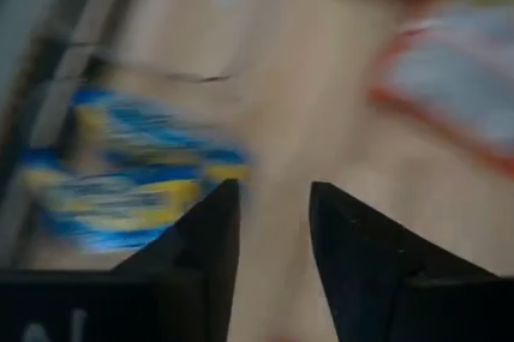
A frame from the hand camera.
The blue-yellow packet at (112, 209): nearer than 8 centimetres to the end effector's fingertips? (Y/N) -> N
